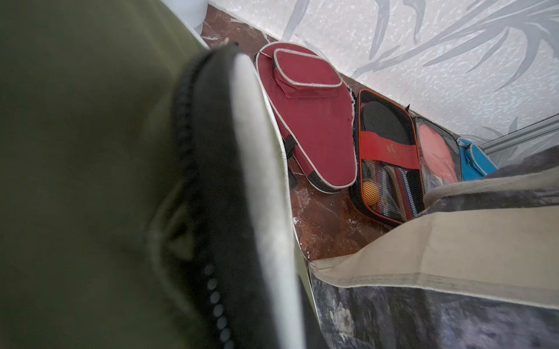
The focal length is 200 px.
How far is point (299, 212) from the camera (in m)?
0.30
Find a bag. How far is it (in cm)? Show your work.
Location: (307, 91)
Endpoints: (290, 43), (341, 188)
Span in the image = √((341 − 290)² + (188 − 43)²) = 154 px
Real span ≈ 27.7 cm
Depth = focal length × real span / span in the image = 200 × 27.7 / 154 = 36.0 cm
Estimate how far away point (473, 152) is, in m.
0.54
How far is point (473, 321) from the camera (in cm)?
13.8
